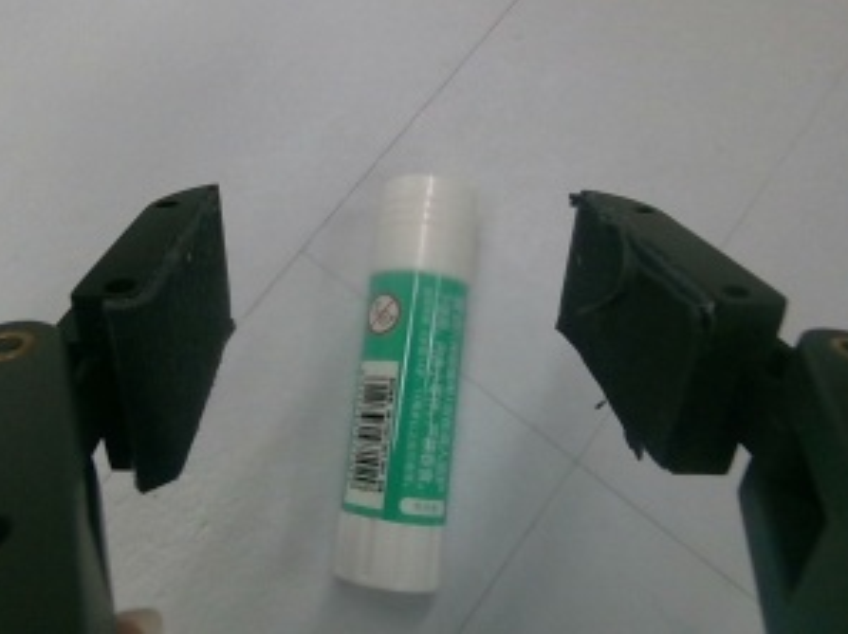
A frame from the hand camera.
The longest visible dimension of the glue stick at (x=425, y=260) is 9.4 centimetres.
Width-wise, the glue stick at (x=425, y=260) comes in at 2.2 centimetres.
The range from the camera to the glue stick at (x=425, y=260) is 14.6 centimetres.
